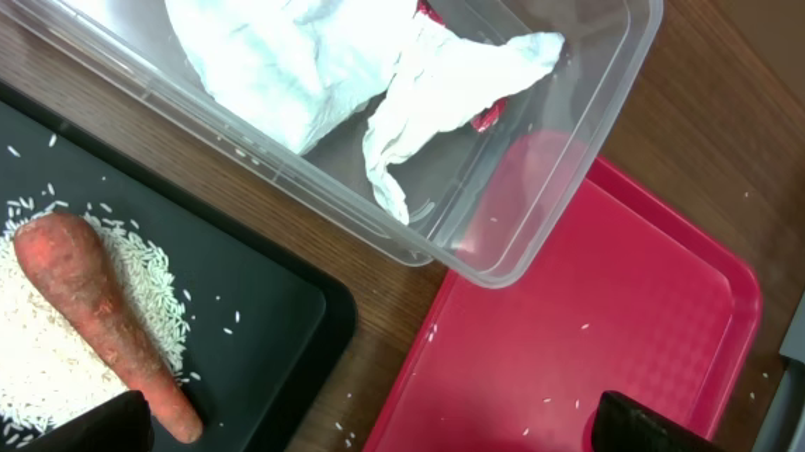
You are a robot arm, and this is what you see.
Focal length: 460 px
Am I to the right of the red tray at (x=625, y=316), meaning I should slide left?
no
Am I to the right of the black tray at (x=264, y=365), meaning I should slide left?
yes
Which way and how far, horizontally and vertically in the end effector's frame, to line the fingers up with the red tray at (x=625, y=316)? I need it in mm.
205 millimeters right, then 138 millimeters down
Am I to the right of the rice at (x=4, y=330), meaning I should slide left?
yes
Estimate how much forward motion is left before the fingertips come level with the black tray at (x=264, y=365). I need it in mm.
157 millimeters
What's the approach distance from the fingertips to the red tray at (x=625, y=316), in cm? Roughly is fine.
24 centimeters
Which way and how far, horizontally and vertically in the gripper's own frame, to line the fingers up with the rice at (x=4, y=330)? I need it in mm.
198 millimeters left, then 71 millimeters down
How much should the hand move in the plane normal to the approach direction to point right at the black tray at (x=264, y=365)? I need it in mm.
70 millimeters left, then 118 millimeters down
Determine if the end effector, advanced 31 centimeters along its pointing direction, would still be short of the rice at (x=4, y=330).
no
